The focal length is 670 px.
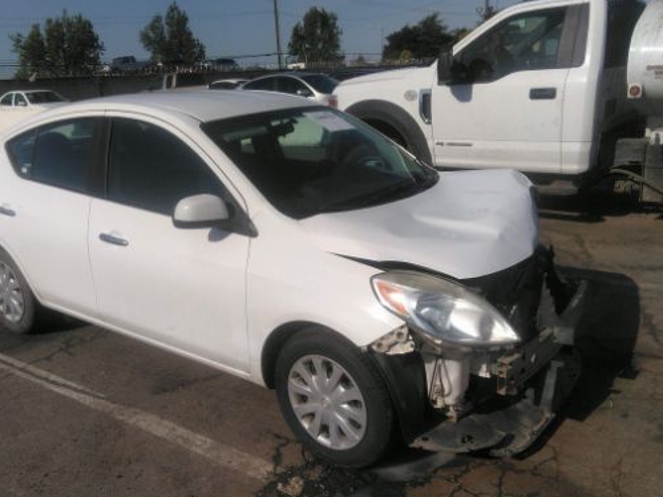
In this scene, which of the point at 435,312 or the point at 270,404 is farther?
the point at 270,404

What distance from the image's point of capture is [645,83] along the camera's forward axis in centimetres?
653

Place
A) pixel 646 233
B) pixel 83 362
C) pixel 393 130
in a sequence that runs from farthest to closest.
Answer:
1. pixel 393 130
2. pixel 646 233
3. pixel 83 362

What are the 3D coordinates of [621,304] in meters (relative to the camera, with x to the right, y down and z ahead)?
(2.11, 0.41, 4.95)

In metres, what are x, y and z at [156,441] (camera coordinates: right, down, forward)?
(-0.91, 1.00, 3.42)

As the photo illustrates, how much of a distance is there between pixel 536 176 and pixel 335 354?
4821 mm

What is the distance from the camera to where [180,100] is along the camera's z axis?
13.0ft

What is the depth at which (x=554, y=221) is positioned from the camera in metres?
7.38

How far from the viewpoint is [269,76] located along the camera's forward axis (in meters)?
16.7

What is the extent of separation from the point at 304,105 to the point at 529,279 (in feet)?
6.03

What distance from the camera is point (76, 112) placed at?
162 inches

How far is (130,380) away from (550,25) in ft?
17.5

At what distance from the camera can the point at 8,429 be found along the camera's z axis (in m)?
3.59

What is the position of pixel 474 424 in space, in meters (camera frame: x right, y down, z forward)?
(0.63, 0.78, 2.97)

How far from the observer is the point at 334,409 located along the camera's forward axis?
9.84ft

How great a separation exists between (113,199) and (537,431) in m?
2.53

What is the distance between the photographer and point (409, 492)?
2940 mm

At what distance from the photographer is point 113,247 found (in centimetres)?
368

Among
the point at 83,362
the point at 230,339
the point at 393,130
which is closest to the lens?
the point at 230,339

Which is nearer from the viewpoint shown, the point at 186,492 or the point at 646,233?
the point at 186,492

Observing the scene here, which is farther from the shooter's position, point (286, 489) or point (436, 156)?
point (436, 156)

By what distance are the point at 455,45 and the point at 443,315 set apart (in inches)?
209

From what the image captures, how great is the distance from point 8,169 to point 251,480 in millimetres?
2816
